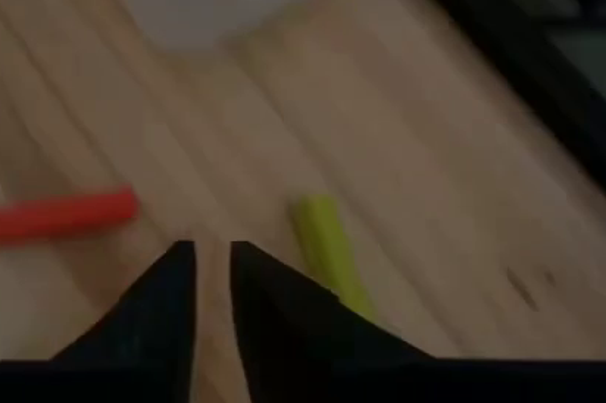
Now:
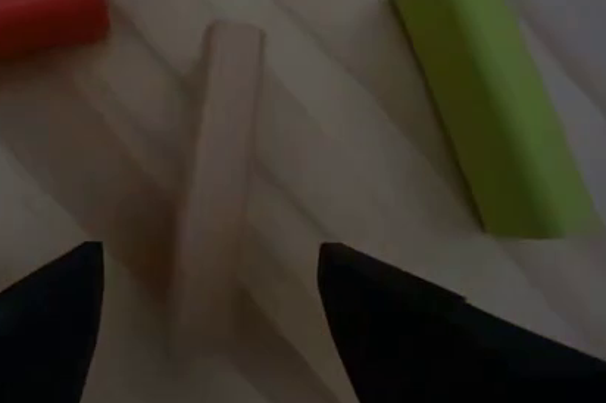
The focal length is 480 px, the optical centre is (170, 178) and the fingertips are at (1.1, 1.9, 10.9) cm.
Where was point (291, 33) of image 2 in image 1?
[234, 225]
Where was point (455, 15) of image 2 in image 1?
[314, 232]
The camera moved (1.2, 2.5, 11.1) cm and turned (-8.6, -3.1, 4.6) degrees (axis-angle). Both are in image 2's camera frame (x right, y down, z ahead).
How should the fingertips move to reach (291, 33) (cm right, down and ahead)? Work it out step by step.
In image 1: (234, 225)
Lens distortion: small
With the camera's turn undone = (234, 225) rotated by (8.6, 3.1, -4.6) degrees = (261, 147)
Disparity in y = 147 - 33 = 114 px
Pixels from centre = 147 - 178 = -31 px
Depth = (focal length * move down - pixels from centre * move ahead) / disparity = (480 * 2.5 - (-31) * 11.1) / 114 = (1200 - (-344.1)) / 114 = 1544.1 / 114 = 13.5 cm
Right of the camera = (x - centre x) * depth / focal length = (291 - 170) * 13.5 / 480 = 3.4 cm
Down from the camera = (y - centre y) * depth / focal length = (33 - 178) * 13.5 / 480 = -4.1 cm
Offset = (right, down, depth) - fingertips = (3.4, -4.1, 13.5) - (1.1, 1.9, 10.9) = (2.3, -6.0, 2.6) cm
Would the fingertips close on that exact spot? no
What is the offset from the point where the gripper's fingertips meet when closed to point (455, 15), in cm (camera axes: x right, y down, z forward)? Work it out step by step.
In image 1: (314, 232)
Lens distortion: small
With the camera's turn undone = (314, 232) rotated by (8.6, 3.1, -4.6) degrees = (343, 147)
Disparity in y = 147 - 15 = 132 px
Pixels from centre = 147 - 178 = -31 px
Depth = (focal length * move down - pixels from centre * move ahead) / disparity = (480 * 2.5 - (-31) * 11.1) / 132 = (1200 - (-344.1)) / 132 = 1544.1 / 132 = 11.7 cm
Right of the camera = (x - centre x) * depth / focal length = (455 - 170) * 11.7 / 480 = 6.9 cm
Down from the camera = (y - centre y) * depth / focal length = (15 - 178) * 11.7 / 480 = -4.0 cm
Offset = (right, down, depth) - fingertips = (6.9, -4.0, 11.7) - (1.1, 1.9, 10.9) = (5.8, -5.9, 0.8) cm
Would the fingertips close on that exact spot? no
